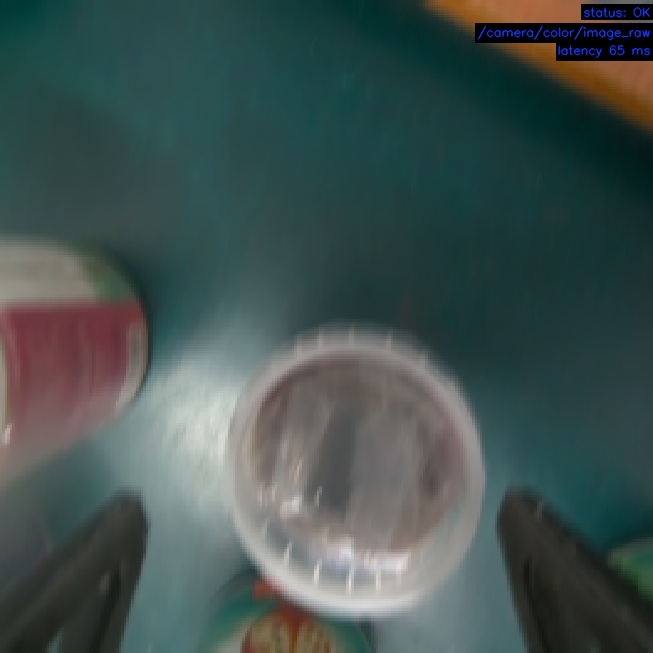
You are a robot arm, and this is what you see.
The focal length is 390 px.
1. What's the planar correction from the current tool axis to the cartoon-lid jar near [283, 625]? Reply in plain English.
To aim the arm at the cartoon-lid jar near [283, 625], jog it 0.013 metres to the left and 0.077 metres down.
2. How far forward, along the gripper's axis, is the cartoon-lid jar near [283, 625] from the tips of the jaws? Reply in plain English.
To be level with the cartoon-lid jar near [283, 625], the gripper must still advance 0.015 metres.
